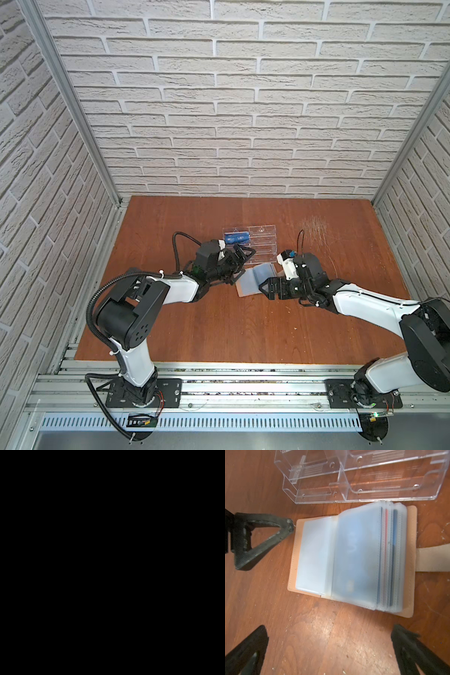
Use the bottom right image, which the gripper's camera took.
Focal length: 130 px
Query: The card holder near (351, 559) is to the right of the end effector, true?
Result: yes
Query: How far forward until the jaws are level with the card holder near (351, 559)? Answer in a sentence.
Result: The approach-axis offset between the TCP and the card holder near (351, 559) is 0.055 m.
